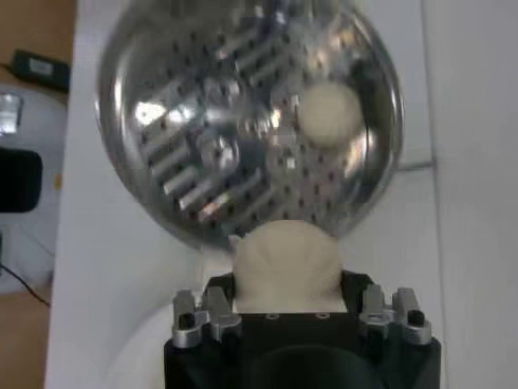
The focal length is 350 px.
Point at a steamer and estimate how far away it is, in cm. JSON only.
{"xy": [197, 159], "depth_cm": 38.0}
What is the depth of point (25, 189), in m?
0.890
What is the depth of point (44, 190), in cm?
92.0
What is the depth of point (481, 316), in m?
0.488
